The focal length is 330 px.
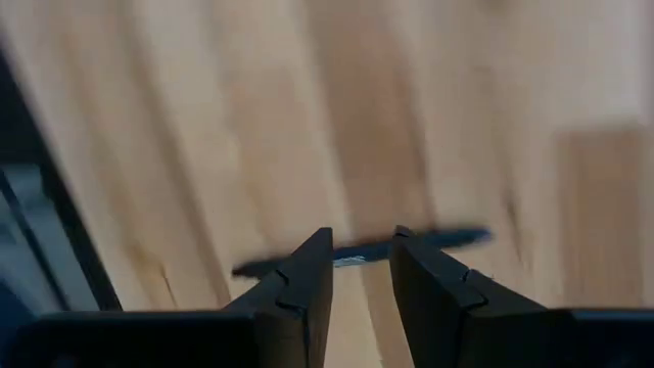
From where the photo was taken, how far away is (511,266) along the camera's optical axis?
0.164 m

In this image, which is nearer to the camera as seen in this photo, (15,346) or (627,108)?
(15,346)

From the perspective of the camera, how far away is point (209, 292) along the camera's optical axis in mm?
216

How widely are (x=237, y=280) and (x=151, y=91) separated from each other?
121 millimetres

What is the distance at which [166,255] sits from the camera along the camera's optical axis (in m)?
0.216

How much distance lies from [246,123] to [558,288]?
0.580 feet

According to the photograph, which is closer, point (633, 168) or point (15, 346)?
point (15, 346)

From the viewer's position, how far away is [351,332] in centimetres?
19.9

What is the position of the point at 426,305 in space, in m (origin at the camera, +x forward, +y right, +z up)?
(0.076, 0.021, -0.027)

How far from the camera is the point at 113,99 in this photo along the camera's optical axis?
191 millimetres

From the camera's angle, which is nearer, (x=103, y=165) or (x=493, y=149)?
(x=493, y=149)

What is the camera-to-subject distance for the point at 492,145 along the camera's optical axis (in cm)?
15.0

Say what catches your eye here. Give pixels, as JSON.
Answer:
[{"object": "dark pen", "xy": [439, 242]}]

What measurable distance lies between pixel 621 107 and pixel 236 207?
0.615 ft

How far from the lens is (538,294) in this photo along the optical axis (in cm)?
16.5

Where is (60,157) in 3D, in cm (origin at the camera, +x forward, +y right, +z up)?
(21.4, -17.7, 1.7)

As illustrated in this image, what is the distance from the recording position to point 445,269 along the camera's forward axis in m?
0.076

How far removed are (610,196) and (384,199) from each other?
0.098m
